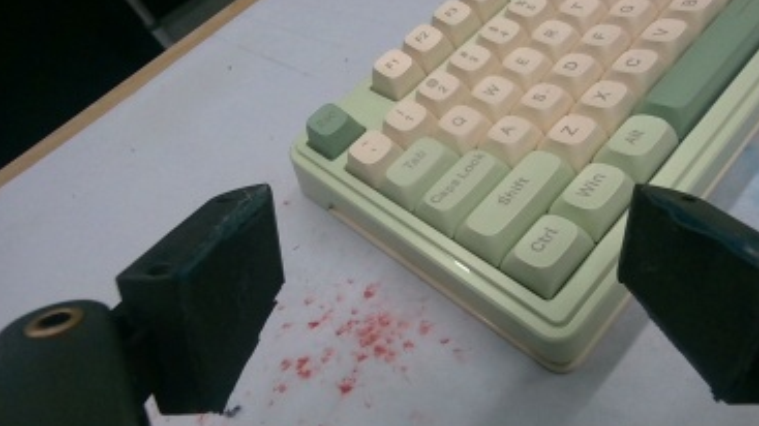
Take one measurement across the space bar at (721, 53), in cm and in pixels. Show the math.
Actual span ≈ 1.7 cm
Edge pixels: (701, 36), (739, 68)
Apparent span = sqrt((739 - 701)^2 + (68 - 36)^2) = 50 px
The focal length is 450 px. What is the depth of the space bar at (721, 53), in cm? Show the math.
Distance from the camera = focal length * actual span / apparent span = 450 * 1.7 / 50 = 15.3 cm
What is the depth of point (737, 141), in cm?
14.7
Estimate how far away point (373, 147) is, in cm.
16.6
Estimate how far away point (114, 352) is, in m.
0.060
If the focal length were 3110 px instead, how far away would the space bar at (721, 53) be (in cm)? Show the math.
Distance from the camera = focal length * actual span / apparent span = 3110 * 1.7 / 50 = 105.7 cm
